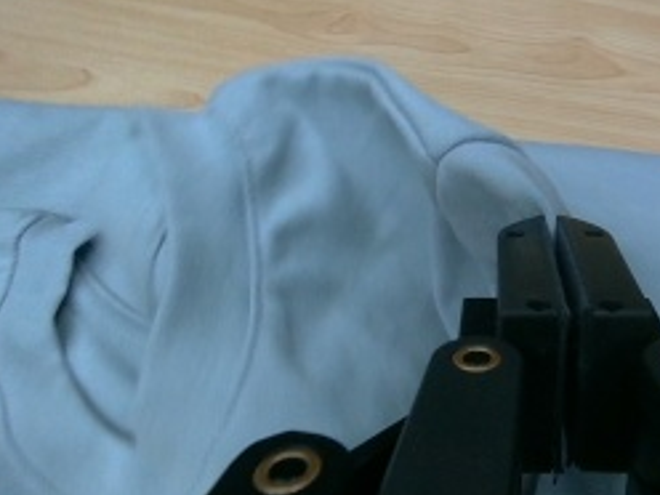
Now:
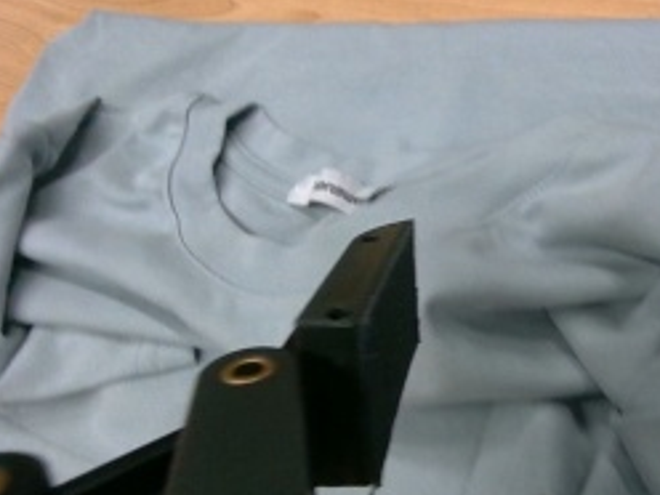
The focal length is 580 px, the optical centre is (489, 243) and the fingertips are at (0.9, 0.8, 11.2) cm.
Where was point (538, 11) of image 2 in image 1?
[466, 110]
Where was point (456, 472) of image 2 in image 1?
out of view
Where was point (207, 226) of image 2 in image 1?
[48, 412]
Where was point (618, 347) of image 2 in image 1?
out of view
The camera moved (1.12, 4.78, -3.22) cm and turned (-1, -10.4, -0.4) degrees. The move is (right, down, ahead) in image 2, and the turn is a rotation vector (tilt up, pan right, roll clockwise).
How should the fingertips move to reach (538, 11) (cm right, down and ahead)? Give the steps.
Match in image 1: (466, 110)
Lens distortion: small
Corrected for the turn = (466, 110) rotated by (1, 10.4, 0.4) degrees = (573, 98)
Disparity in y = 98 - 11 = 87 px
Pixels from centre = 98 - 243 = -145 px
Depth = (focal length · move down - pixels from centre · move ahead) / disparity = (580 · 4.78 - (-145) · (-3.22)) / 87 = (2772.4 - 466.9) / 87 = 2305.5 / 87 = 26.5 cm
Right of the camera = (x - centre x) · depth / focal length = (538 - 489) · 26.5 / 580 = 2.2 cm
Down from the camera = (y - centre y) · depth / focal length = (11 - 243) · 26.5 / 580 = -10.6 cm
From the fingertips = (right, down, depth) - fingertips = (2.2, -10.6, 26.5) - (0.9, 0.8, 11.2) = (1.3, -11.4, 15.3) cm
Between the fingers? no
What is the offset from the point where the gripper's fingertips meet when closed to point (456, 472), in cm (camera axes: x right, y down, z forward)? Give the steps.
Match in image 1: out of view, so can't triangulate
Estimated depth ≈ 16.5 cm
Right of the camera = (x - centre x) · depth / focal length = (456 - 489) · 16.5 / 580 = -0.9 cm
Down from the camera = (y - centre y) · depth / focal length = (472 - 243) · 16.5 / 580 = 6.5 cm
From the fingertips = (right, down, depth) - fingertips = (-0.9, 6.5, 16.5) - (0.9, 0.8, 11.2) = (-1.8, 5.7, 5.3) cm
Between the fingers? no
